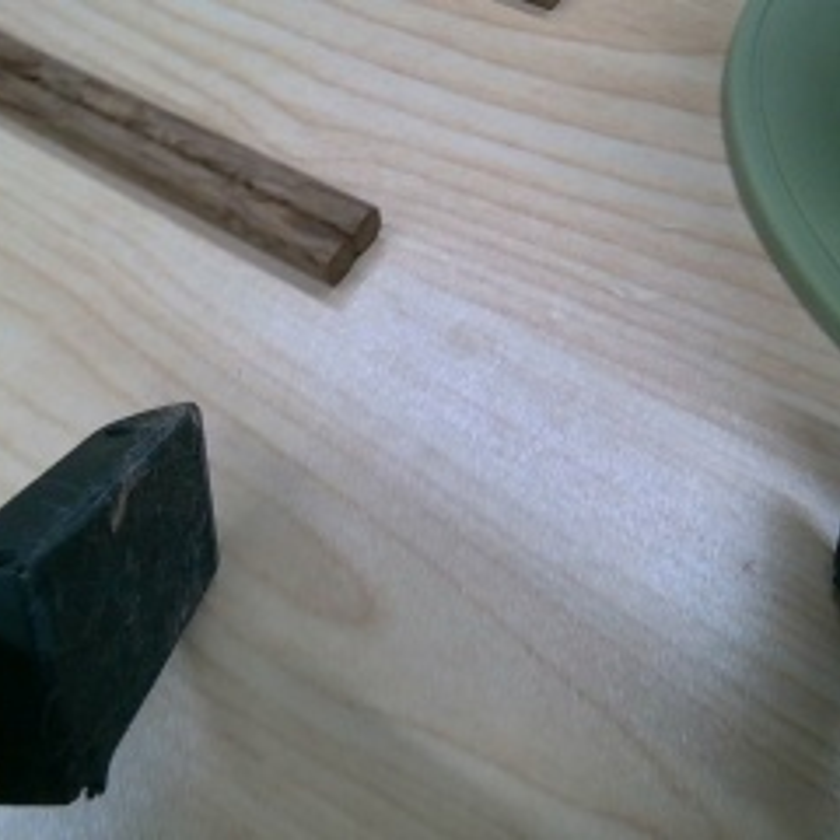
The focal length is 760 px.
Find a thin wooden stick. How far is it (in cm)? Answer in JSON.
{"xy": [236, 187], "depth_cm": 12.2}
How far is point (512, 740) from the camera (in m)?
0.091
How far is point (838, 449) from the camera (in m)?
0.108
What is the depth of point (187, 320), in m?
0.118
